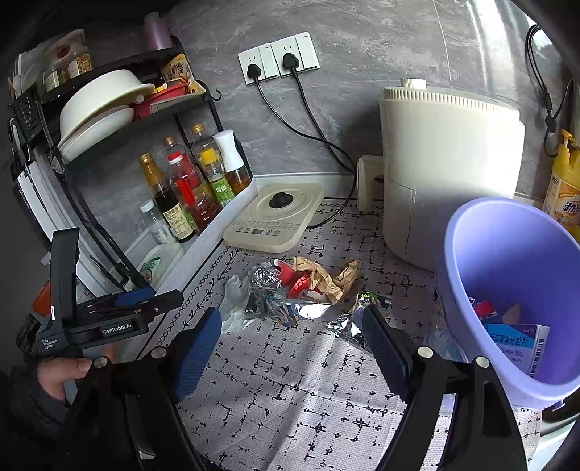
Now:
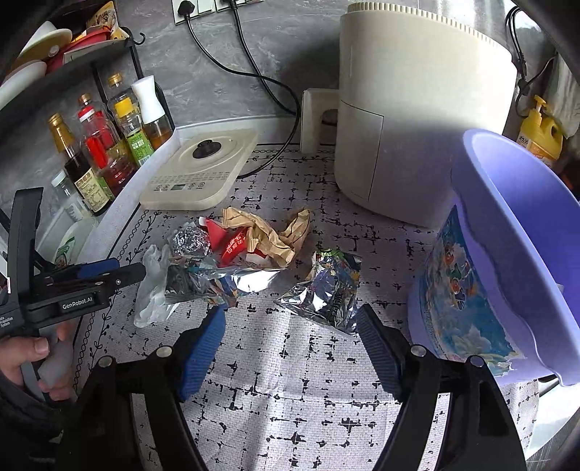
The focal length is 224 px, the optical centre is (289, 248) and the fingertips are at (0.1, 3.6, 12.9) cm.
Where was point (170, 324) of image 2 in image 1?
[242, 334]
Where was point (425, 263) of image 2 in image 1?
[434, 306]
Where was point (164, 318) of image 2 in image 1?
[238, 330]
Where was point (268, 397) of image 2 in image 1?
[306, 393]
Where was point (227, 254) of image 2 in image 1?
[294, 289]
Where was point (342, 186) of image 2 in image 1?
[387, 241]
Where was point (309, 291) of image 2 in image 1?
[349, 321]
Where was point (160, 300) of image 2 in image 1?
[238, 316]
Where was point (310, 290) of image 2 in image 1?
[349, 320]
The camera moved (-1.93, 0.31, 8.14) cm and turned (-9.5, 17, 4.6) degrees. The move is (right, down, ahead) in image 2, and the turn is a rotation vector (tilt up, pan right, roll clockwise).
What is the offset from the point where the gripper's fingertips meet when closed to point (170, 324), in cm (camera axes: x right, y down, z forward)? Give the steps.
Same point in image 1: (242, 334)
Lens distortion: too large to triangulate
Depth by eye ≈ 20.7 cm
Right of the camera ≈ -13.0 cm
Down from the camera ≈ 8.2 cm
Offset = (right, down, depth) - fingertips = (-13.0, 8.2, 20.7) - (0.1, 3.6, 12.9) = (-13.1, 4.6, 7.8) cm
Between the fingers? no
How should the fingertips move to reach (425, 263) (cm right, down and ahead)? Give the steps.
Same point in image 1: (434, 306)
Lens distortion: too large to triangulate
Depth by eye ≈ 16.1 cm
Right of the camera ≈ 11.3 cm
Down from the camera ≈ 1.3 cm
Offset = (right, down, depth) - fingertips = (11.3, 1.3, 16.1) - (0.1, 3.6, 12.9) = (11.2, -2.3, 3.2) cm
Between the fingers? no
